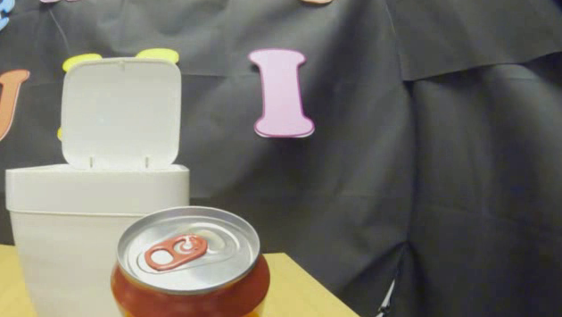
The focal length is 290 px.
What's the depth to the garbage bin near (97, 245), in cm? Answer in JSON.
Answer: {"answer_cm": 21.2}
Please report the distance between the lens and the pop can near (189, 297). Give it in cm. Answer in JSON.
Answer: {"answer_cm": 7.7}
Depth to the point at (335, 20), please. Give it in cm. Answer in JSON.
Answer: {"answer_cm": 86.7}
